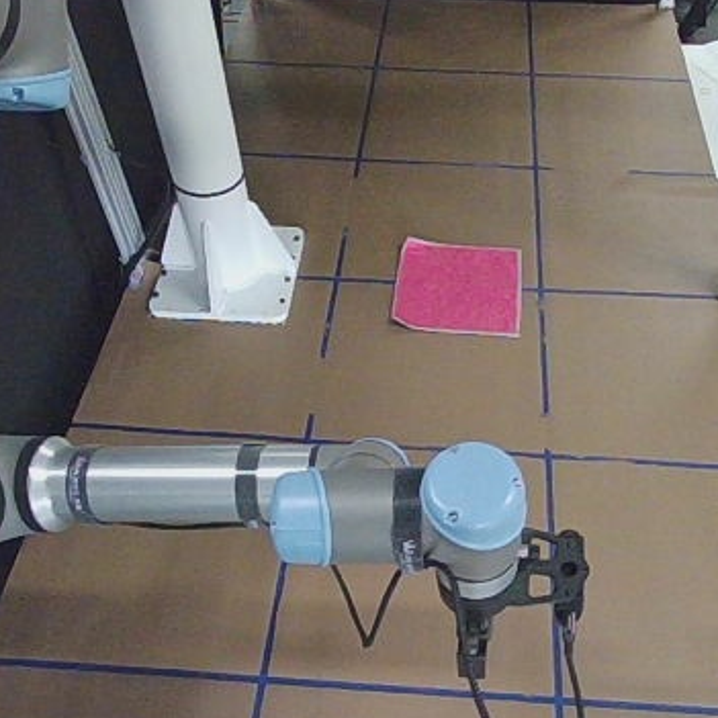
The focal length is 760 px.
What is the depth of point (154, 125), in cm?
120.1
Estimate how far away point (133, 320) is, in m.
1.41
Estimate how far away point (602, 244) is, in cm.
155.1
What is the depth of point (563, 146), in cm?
174.2
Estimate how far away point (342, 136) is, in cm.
176.7
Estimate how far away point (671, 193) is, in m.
1.64
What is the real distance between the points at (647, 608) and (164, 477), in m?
0.71
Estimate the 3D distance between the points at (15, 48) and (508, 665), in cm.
87.3
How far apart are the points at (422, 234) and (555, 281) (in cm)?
29.5
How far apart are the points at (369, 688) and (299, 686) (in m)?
0.09
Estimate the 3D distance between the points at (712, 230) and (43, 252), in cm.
130.0
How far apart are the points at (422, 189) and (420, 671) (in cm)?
108.4
